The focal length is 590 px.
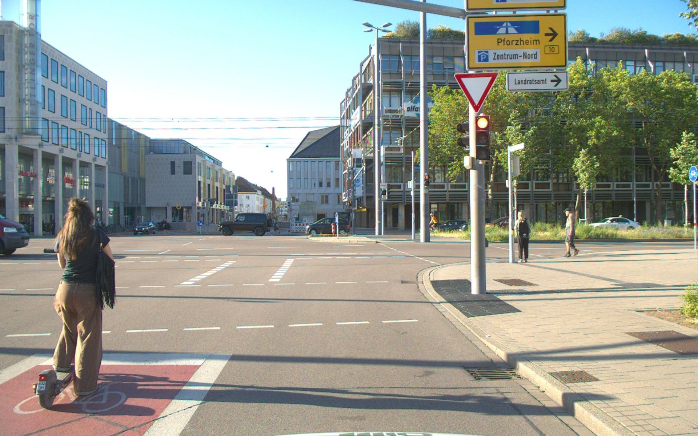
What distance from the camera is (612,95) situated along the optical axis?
2217 inches

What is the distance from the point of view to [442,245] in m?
26.5

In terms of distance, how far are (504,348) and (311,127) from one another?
3156cm

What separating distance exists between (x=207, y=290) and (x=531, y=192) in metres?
60.8

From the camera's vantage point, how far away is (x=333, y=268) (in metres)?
16.4

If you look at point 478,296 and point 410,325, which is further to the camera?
point 478,296

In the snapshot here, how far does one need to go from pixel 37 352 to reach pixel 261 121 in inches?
1120

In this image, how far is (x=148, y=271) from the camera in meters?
15.6

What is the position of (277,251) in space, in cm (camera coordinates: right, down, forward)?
(-315, 144, 2393)

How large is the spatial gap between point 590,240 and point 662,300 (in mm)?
21660

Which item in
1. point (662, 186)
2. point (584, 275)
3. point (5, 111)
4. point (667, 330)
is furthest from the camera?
point (662, 186)

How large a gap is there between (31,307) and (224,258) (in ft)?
35.4

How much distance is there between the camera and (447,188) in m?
66.5

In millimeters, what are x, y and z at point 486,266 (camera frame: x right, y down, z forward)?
(3805, 1424, 16915)

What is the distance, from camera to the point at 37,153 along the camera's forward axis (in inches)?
2568

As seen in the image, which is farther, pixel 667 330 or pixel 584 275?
pixel 584 275

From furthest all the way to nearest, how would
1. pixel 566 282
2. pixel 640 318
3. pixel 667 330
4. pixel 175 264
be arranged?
pixel 175 264 → pixel 566 282 → pixel 640 318 → pixel 667 330

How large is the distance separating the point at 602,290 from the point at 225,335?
729 centimetres

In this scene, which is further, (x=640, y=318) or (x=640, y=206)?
(x=640, y=206)

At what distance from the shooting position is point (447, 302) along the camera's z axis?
408 inches

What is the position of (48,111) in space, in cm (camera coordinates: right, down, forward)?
(-3528, -1130, 6761)

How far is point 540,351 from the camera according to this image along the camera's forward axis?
6.44 meters

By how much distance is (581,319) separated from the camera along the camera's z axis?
8.14 metres
